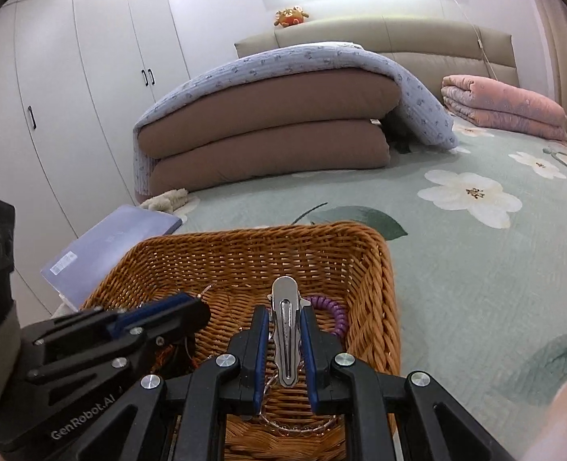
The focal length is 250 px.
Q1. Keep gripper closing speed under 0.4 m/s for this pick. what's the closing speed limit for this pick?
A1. The gripper closing speed must stay under 0.4 m/s.

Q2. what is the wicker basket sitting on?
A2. The basket is on the bed.

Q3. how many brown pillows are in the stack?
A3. two brown pillows

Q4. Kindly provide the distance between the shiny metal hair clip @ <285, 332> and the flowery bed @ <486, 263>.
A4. Approximately 0.229 metres

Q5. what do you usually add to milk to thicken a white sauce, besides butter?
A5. flour

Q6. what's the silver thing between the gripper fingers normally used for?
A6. It's normally used to hold hair in place.

